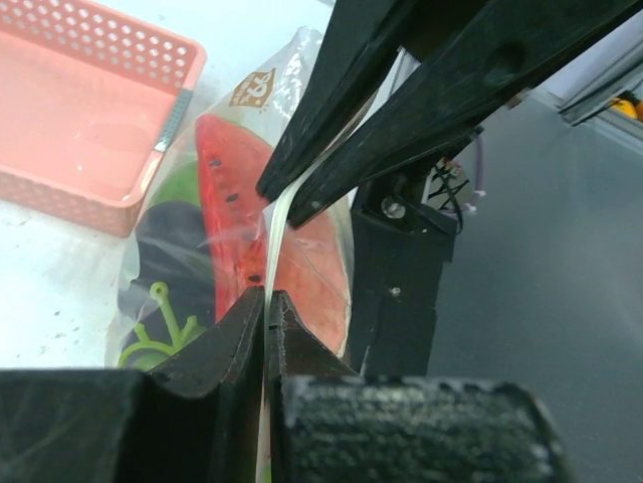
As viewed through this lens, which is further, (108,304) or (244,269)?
(108,304)

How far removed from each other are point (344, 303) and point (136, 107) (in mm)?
414

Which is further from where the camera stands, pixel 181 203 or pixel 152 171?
pixel 152 171

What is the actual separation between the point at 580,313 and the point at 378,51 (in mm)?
586

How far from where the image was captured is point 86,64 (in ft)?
1.566

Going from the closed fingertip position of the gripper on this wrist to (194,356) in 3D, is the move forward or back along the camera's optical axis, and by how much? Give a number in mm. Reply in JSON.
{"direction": "back", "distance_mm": 64}

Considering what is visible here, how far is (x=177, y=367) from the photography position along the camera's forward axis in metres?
0.077

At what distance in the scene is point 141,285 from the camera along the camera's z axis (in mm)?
177

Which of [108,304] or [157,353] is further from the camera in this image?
[108,304]

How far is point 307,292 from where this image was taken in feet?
0.549

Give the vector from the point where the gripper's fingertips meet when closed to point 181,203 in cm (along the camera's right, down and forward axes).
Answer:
(-3.8, -3.4, 2.2)

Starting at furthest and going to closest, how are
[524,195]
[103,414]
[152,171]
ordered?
[524,195] > [152,171] > [103,414]

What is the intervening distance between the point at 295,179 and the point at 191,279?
0.058 metres

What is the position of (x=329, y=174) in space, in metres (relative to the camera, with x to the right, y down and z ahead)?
(0.002, -0.020, 0.134)

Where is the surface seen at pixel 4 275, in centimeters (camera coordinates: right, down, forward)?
(-28.5, 3.0, 36.5)

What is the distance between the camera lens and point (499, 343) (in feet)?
1.720

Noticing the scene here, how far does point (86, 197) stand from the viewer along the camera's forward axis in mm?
343

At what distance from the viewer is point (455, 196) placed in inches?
23.21

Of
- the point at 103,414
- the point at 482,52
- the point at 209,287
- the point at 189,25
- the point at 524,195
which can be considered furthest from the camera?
the point at 524,195

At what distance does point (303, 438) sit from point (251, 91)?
0.169 metres

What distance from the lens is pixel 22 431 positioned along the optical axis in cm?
2.8

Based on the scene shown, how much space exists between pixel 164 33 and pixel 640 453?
0.709 meters

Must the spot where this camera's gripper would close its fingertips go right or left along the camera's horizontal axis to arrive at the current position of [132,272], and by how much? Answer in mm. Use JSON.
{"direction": "left", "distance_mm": 64}

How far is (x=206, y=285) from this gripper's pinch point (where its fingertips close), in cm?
2.7

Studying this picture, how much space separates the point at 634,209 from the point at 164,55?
0.723 metres

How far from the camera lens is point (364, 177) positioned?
0.442 feet

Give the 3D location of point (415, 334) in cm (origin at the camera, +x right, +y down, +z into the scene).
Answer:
(10.2, 10.2, 48.7)
